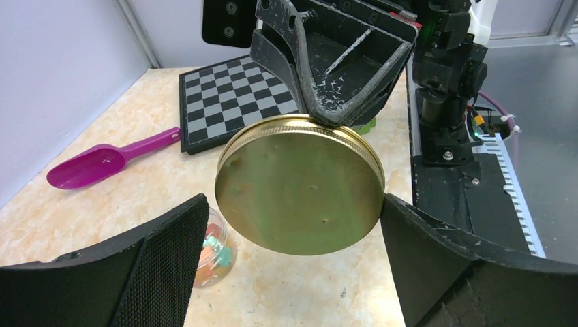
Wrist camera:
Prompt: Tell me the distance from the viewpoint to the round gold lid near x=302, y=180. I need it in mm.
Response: 131 mm

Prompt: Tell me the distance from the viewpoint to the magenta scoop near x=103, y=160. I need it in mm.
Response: 525 mm

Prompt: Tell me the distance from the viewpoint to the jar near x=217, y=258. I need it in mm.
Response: 352 mm

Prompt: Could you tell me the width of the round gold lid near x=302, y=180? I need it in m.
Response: 0.076 m

